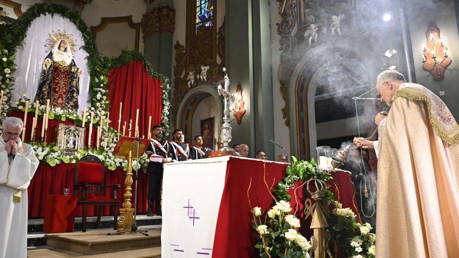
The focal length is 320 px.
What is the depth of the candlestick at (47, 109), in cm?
582.0
